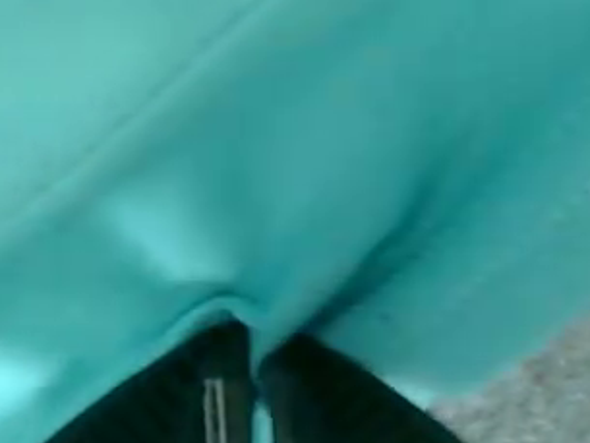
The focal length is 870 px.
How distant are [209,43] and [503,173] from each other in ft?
0.147

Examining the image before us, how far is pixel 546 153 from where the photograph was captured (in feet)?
0.385

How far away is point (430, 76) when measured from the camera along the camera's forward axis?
0.352ft

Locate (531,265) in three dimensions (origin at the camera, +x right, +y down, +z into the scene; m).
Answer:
(0.034, 0.006, 0.126)

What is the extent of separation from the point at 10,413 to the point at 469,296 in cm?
6.7

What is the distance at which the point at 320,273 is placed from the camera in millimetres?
121

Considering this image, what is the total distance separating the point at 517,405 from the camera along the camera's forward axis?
15.1cm

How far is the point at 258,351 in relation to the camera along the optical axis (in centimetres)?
12.6

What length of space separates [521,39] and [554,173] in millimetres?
21

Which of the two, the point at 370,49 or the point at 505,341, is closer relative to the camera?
the point at 370,49

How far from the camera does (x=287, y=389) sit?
0.392 ft

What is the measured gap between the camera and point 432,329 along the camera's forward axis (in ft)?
0.427

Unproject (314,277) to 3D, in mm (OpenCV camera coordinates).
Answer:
(3, 8, 121)

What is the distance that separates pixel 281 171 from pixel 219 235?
0.041 feet

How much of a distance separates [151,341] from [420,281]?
3.9cm

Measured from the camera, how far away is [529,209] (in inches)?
4.77

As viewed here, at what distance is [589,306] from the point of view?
13.7cm

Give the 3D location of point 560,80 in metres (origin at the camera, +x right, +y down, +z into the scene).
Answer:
(0.034, -0.018, 0.112)
